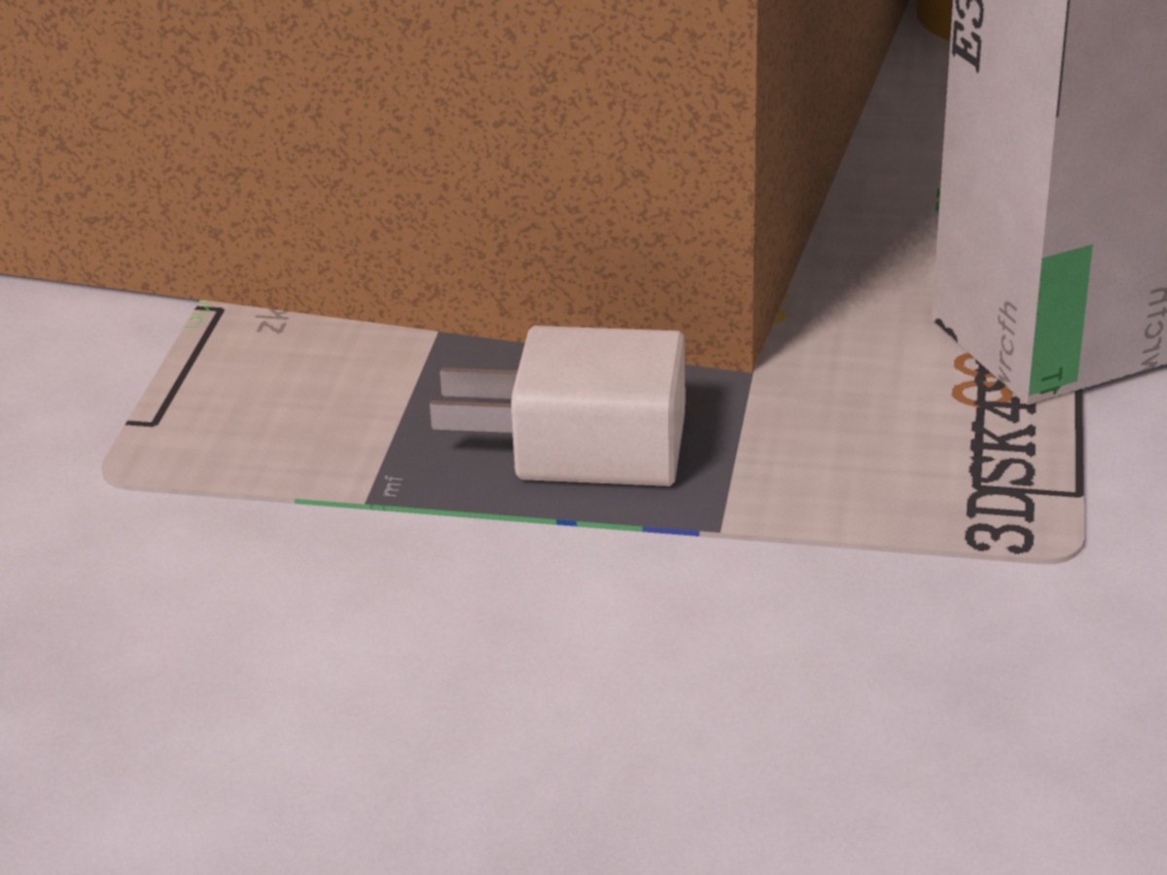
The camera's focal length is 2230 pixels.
**Question:** What's the distance between pixel column 921, row 173 and the charger at column 581, row 404? Tell me briefly.
**Answer:** About 161 millimeters, straight-line.

**Question:** Seen from the camera, which is farther off, the charger at column 581, row 404 or pixel column 921, row 173? Answer in a sentence.
**Answer:** It would be pixel column 921, row 173.

**Question:** Relative to the camera, is pixel column 947, row 758 nearer than pixel column 652, row 357? Yes or no?
**Answer:** yes

**Question:** Estimate the true distance between pixel column 941, row 215 and pixel column 947, row 758. Tell me briefly.
**Answer:** approx 147 millimeters

